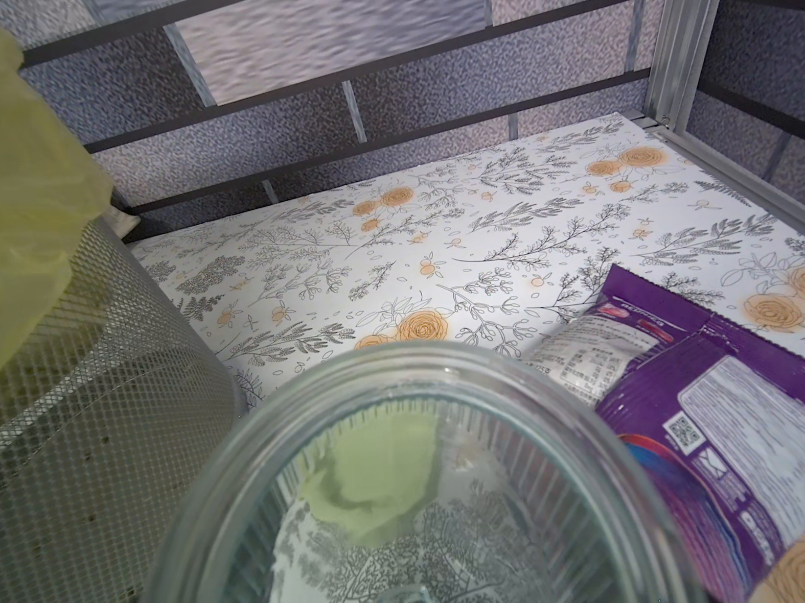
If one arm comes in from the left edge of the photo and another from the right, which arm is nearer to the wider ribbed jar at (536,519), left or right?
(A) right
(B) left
(A)
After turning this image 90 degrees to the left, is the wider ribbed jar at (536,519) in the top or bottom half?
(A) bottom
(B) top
(B)
